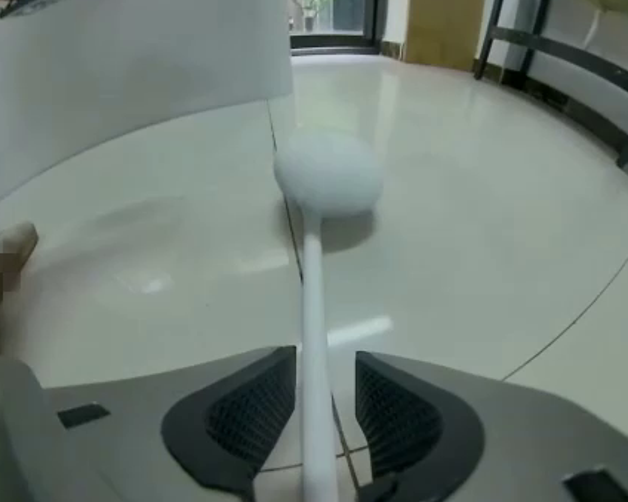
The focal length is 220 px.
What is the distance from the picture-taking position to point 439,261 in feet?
0.70

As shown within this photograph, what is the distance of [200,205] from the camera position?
282 mm

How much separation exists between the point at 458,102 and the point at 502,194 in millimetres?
533

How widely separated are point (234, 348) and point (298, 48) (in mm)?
1929

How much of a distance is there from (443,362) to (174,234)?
1.015ft

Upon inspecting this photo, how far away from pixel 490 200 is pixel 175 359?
16.51 inches

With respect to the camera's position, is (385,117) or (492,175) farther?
(385,117)

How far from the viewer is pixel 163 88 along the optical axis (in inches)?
17.65

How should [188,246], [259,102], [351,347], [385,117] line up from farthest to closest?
[259,102] > [385,117] > [188,246] > [351,347]

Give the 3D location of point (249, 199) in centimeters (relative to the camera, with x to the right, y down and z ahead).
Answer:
(-8.5, -6.7, 28.5)

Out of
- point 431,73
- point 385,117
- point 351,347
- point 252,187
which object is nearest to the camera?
point 351,347

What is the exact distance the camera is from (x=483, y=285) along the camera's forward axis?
0.19m

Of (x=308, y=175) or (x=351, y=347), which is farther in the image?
(x=308, y=175)

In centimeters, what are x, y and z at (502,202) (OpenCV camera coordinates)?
(27.8, -7.1, 26.2)

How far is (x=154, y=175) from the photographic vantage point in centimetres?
33.9

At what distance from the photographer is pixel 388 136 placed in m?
0.38

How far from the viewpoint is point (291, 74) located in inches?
21.89

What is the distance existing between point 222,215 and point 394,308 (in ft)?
0.73

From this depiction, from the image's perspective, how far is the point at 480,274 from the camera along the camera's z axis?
0.20 m

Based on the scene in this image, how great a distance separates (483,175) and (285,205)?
12.90 inches

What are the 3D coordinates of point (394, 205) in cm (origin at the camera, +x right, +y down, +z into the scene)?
(10.0, -5.7, 26.5)

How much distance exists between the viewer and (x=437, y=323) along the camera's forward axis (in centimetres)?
17.4

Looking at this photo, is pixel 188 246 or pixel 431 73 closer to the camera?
pixel 188 246
